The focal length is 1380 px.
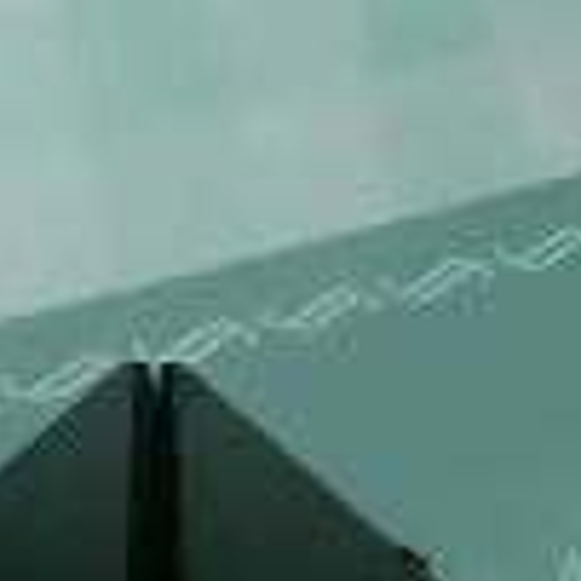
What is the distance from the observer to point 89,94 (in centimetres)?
33.9

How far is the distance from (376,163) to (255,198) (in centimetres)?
3.5

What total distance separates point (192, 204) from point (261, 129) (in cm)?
2.7

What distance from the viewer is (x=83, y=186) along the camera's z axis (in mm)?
341

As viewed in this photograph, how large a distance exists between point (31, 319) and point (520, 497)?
14.6 cm

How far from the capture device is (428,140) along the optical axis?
37.2 centimetres

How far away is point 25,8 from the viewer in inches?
13.05

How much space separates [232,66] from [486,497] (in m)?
0.138

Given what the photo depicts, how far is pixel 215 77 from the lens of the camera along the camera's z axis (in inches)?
13.77

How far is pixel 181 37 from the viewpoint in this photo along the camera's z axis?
0.346m

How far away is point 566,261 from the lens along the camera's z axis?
0.390 meters

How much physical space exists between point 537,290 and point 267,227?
8.1 cm

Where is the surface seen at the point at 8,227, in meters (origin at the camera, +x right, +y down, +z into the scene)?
(-0.069, -0.015, 0.336)

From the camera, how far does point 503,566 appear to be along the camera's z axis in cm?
39.3

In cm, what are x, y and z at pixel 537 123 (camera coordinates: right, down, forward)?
(6.7, -4.6, 38.3)

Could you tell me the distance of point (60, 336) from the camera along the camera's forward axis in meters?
0.343

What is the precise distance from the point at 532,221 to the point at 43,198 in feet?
0.445

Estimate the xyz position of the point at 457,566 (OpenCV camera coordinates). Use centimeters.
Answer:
(4.5, 7.5, 38.9)
